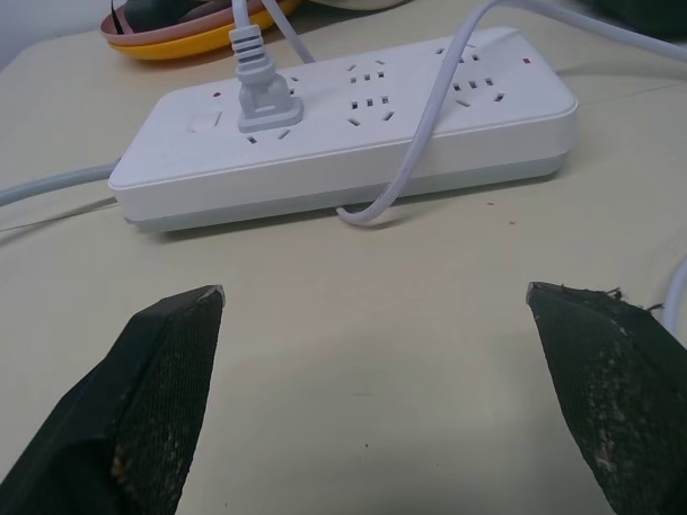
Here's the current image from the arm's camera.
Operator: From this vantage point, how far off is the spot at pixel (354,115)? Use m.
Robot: 0.194 meters.
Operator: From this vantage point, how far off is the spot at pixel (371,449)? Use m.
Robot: 0.117 meters.
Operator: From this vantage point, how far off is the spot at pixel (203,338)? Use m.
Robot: 0.088 meters.
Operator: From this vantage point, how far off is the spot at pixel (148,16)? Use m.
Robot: 0.389 meters.
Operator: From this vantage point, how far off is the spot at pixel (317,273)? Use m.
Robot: 0.175 meters.
